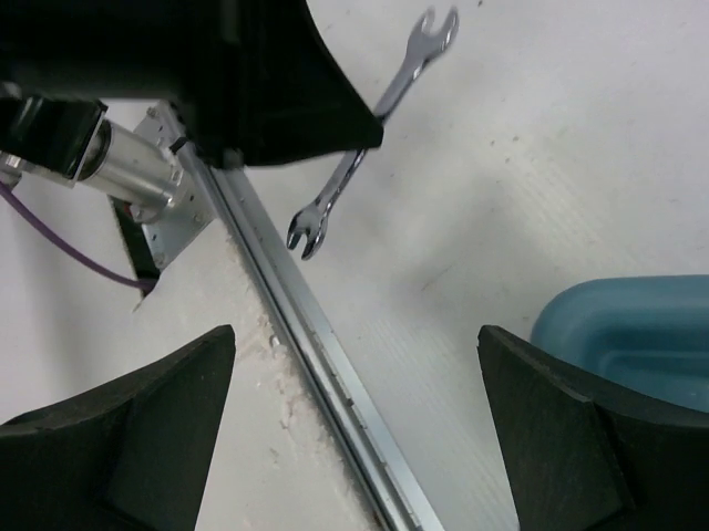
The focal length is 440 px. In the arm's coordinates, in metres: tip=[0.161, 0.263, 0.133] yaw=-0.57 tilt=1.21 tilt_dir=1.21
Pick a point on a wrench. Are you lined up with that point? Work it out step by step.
Wrench: pixel (427, 47)
Going straight down, the gripper lands at: (472, 367)
Error right in the picture ≈ 0.020 m, ignoring height (the point only appears left of the landing spot because of the viewpoint)
Error up in the picture ≈ 0.150 m
Picture right, in the arm's axes = (cos(yaw), sin(yaw)) = (cos(-0.57), sin(-0.57)) = (0.842, -0.540)
Picture up, in the arm's axes = (-sin(yaw), cos(yaw)) = (0.540, 0.842)
Move = error right × picture right + error up × picture up = 0.020 × (0.842, -0.540) + 0.150 × (0.540, 0.842) = (0.098, 0.115) m
Goal = tip + move = (0.161, 0.263) + (0.098, 0.115) = (0.259, 0.378) m
Length of the move = √(0.098² + 0.115²) = 0.151 m
Lined up (within 0.02 m)? 0.151 ≥ 0.02, so no
